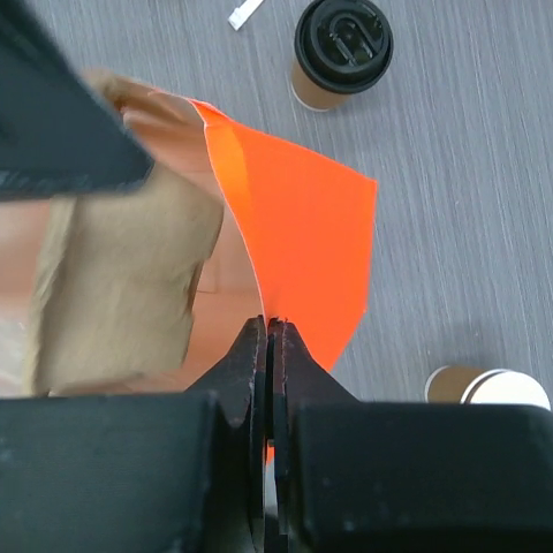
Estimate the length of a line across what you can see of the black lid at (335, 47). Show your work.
True span ≈ 8.4 cm
Edge pixels: (296, 47), (392, 47)
Span in pixels = 392 − 296 = 96 px
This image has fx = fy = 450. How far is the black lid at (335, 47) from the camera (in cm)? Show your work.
Distance = focal length × true span ÷ span in pixels = 450 × 8.4 ÷ 96 = 39.4 cm
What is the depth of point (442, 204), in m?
0.52
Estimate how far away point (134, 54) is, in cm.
45.1
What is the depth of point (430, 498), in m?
0.03
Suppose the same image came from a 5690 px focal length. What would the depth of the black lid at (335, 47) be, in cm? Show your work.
Distance = focal length × true span ÷ span in pixels = 5690 × 8.4 ÷ 96 = 497.9 cm
